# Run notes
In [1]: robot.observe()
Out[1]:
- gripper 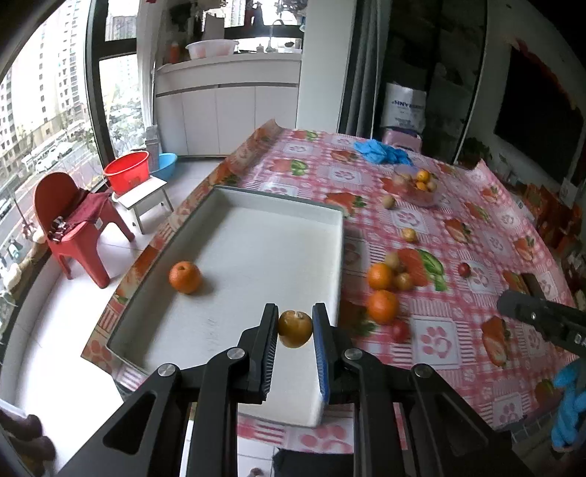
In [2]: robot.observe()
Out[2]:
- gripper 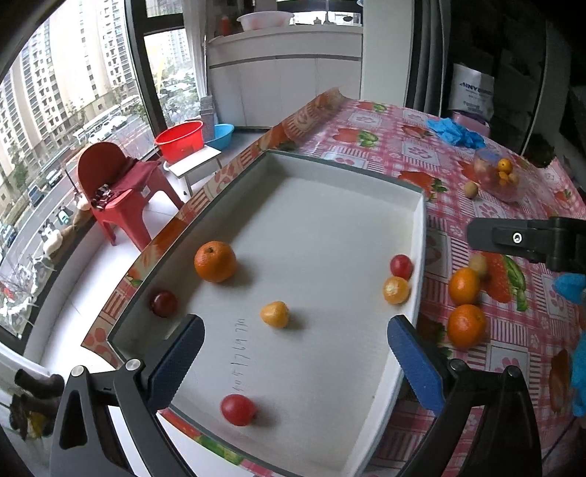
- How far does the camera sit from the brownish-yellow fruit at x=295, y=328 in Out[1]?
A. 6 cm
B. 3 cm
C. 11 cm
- C. 11 cm
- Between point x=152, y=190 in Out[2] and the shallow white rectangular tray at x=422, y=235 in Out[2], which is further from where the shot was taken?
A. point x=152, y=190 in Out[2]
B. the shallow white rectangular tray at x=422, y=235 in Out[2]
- A. point x=152, y=190 in Out[2]
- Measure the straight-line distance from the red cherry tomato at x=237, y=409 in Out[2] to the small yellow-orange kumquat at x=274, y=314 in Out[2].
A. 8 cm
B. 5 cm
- A. 8 cm
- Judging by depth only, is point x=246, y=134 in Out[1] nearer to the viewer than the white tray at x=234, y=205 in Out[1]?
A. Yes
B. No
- B. No
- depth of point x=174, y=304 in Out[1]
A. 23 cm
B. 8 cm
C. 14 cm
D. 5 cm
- A. 23 cm
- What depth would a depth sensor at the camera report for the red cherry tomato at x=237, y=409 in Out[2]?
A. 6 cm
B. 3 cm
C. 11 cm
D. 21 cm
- C. 11 cm
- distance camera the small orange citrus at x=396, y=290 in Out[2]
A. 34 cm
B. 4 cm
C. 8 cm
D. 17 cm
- D. 17 cm
